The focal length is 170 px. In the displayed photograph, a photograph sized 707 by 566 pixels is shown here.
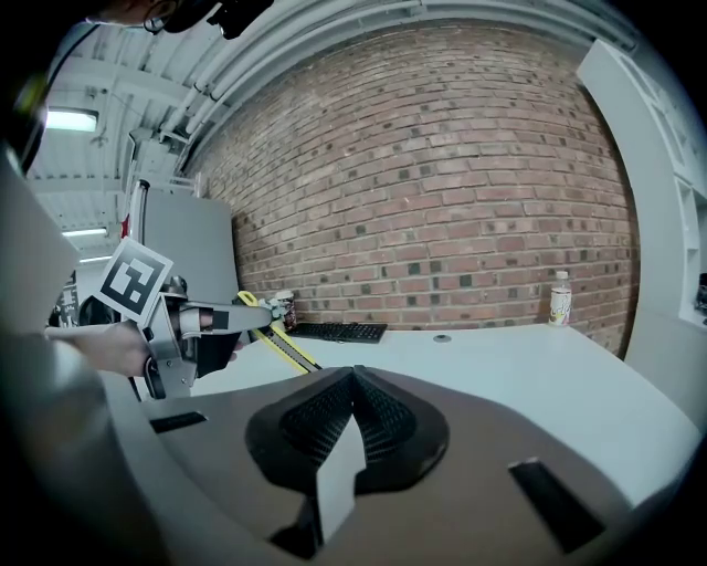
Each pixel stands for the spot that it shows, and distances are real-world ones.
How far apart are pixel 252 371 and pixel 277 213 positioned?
70.2 centimetres

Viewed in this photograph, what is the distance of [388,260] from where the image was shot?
0.596 meters

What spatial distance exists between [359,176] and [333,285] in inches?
17.86

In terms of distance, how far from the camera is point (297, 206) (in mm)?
705

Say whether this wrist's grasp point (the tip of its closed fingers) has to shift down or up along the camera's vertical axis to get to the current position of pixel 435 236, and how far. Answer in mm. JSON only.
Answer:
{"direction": "up", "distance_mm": 218}

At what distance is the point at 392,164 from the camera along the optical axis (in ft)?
1.743

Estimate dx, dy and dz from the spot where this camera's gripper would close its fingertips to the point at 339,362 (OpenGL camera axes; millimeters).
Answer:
(-35, -165, -338)

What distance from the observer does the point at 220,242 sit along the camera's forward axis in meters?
0.755

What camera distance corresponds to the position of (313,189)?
0.664 meters

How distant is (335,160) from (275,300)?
63.3cm

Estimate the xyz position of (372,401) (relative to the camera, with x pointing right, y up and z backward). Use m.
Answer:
(0.010, -0.066, -0.082)

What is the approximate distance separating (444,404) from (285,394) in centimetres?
7.4

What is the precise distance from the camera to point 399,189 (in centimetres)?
54.1

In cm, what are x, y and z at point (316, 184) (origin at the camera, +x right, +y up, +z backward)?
(-16.5, 43.7, -65.5)

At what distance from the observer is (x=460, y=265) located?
1.664 feet

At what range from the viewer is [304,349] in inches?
21.25

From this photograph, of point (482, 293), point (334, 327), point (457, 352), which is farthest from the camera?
point (334, 327)

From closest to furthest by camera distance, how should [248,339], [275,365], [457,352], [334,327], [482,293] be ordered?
[457,352]
[275,365]
[482,293]
[334,327]
[248,339]

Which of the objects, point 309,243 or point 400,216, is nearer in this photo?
point 400,216

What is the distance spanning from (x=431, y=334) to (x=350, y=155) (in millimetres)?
748

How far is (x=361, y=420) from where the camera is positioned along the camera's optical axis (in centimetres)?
9.0

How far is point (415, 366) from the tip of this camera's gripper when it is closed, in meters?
0.347

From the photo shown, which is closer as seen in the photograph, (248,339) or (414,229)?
(414,229)

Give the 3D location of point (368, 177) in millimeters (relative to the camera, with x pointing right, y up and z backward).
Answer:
(53, 408, -572)

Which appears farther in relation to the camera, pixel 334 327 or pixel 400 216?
pixel 334 327

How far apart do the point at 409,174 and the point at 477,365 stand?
624 mm

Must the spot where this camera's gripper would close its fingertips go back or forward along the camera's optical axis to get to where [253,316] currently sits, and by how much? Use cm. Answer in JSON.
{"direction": "forward", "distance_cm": 7.3}
